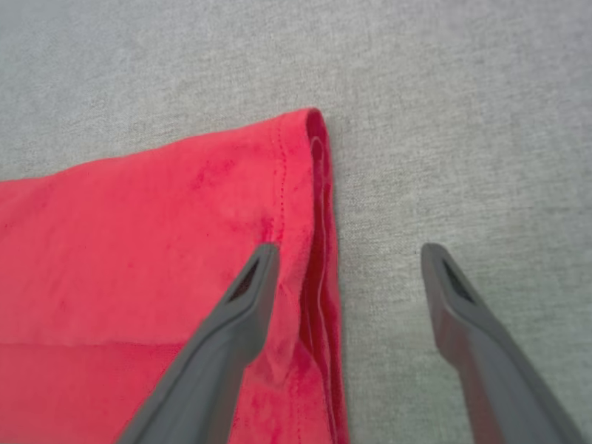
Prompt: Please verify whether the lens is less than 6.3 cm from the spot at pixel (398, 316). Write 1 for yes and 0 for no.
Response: 0

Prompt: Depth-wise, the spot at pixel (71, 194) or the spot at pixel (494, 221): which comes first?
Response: the spot at pixel (494, 221)

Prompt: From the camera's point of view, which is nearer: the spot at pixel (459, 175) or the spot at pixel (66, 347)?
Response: the spot at pixel (459, 175)

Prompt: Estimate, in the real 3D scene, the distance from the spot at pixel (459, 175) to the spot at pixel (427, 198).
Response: approximately 1.5 cm

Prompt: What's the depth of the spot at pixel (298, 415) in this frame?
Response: approximately 13.4 cm

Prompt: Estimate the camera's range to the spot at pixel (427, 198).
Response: approximately 14.0 cm

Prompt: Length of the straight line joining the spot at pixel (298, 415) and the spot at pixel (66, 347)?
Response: approximately 13.3 cm

